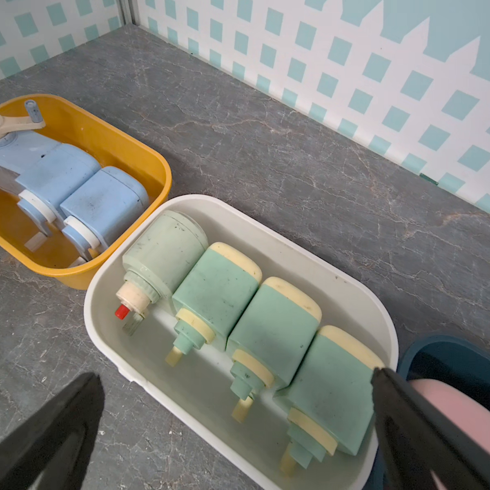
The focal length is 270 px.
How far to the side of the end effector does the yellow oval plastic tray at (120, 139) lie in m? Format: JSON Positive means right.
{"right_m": -0.136}
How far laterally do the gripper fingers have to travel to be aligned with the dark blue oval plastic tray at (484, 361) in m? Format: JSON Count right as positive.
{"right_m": 0.203}
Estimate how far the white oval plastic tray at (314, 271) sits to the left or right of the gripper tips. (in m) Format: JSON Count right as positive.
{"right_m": 0.075}
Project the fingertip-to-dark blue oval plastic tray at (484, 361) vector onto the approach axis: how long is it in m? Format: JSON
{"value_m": 0.097}
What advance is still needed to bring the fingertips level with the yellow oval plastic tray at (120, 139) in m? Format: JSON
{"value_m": 0.272}
